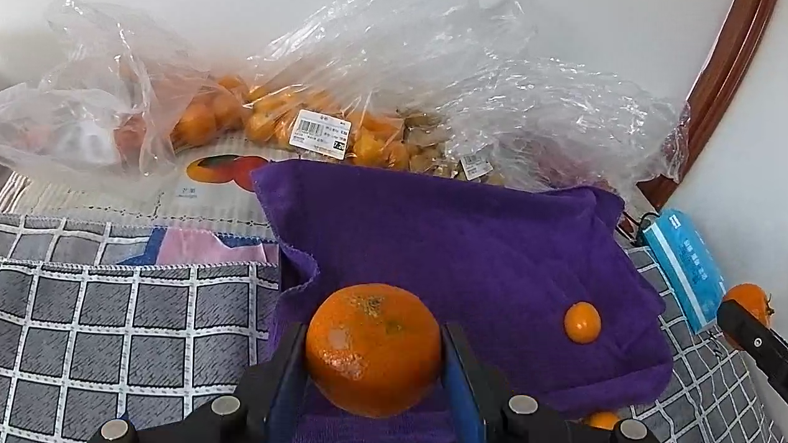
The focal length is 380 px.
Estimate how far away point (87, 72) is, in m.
0.178
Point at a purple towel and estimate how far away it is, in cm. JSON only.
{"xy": [461, 251], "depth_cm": 32.1}
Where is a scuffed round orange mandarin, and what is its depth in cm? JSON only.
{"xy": [374, 349], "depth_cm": 9.7}
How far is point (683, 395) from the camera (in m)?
0.255
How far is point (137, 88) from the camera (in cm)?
19.5
